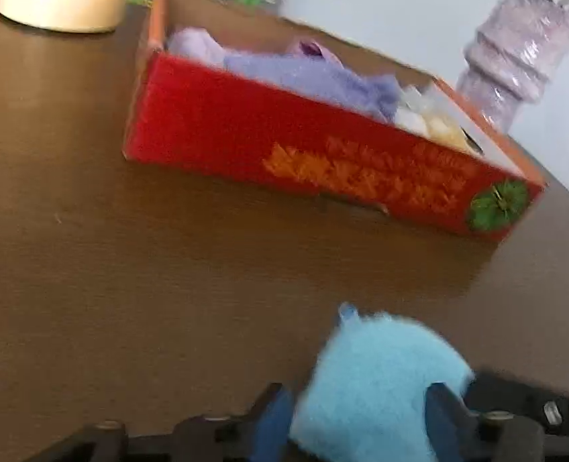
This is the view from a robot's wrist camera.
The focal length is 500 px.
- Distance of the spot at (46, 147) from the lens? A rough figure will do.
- 272 mm
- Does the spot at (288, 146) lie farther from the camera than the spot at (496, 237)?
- no
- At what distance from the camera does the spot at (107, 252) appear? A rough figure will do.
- 227 mm
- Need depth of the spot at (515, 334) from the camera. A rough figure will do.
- 310 mm
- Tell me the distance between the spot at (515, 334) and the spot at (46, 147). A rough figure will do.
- 324 mm
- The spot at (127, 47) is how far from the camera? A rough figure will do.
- 436 mm
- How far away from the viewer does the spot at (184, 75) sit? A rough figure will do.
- 262 mm
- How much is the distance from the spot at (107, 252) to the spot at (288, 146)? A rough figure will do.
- 134 mm
